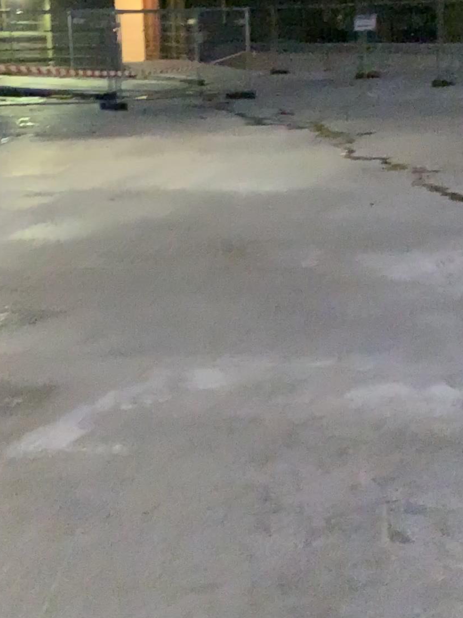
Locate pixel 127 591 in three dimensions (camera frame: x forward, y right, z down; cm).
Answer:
(243, -28, 75)

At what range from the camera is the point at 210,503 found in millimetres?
2866

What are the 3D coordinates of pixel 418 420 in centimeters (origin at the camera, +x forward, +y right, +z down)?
(343, 72, 43)

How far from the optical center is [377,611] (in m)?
2.31

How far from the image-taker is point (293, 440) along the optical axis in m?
3.28

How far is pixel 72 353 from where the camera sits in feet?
13.7

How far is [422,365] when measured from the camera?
397 cm

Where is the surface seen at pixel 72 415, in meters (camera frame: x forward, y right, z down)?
(3.54, -0.62, 0.42)

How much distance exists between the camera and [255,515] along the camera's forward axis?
9.14ft

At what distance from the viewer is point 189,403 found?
3636mm

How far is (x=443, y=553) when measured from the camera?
2551mm

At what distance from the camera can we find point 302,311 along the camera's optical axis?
4706mm
